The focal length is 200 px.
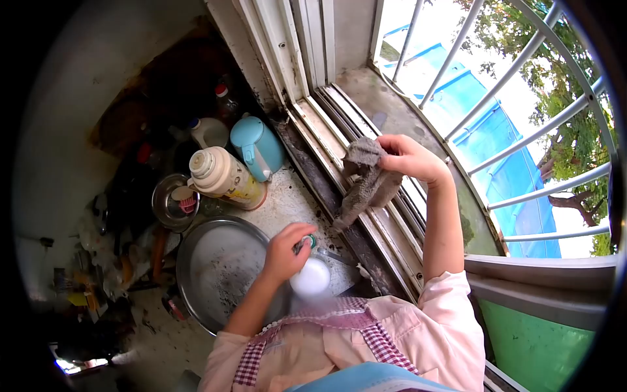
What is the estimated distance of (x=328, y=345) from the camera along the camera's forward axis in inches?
8.90

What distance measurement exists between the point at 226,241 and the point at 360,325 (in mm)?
498

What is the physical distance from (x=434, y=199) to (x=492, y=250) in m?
0.406

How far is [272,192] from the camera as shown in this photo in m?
0.690

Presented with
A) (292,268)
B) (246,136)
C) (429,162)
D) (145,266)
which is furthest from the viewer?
(145,266)

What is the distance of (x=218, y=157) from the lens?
1.356ft

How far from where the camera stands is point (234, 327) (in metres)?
0.324

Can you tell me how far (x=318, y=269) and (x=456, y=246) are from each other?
33.1 centimetres

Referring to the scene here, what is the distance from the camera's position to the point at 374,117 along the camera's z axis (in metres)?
0.511

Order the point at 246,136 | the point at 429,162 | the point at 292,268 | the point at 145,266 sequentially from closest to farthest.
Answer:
the point at 429,162, the point at 292,268, the point at 246,136, the point at 145,266

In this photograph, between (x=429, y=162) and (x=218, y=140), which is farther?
(x=218, y=140)

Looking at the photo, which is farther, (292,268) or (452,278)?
(292,268)

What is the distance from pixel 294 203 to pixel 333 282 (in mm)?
295

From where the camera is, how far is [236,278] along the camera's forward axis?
1.935 ft

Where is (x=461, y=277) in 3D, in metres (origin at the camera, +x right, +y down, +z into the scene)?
(0.240, 0.129, 0.252)

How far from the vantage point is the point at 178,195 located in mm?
563

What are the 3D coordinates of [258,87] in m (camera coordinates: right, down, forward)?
(-0.148, -0.283, 0.434)

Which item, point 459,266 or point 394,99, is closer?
point 459,266

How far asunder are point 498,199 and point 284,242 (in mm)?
869

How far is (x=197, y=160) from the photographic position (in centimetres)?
38.0

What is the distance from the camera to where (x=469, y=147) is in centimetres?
62.7

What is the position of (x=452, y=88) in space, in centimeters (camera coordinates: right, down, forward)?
(65.0, -53.8, 68.9)

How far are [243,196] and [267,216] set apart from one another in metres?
0.150
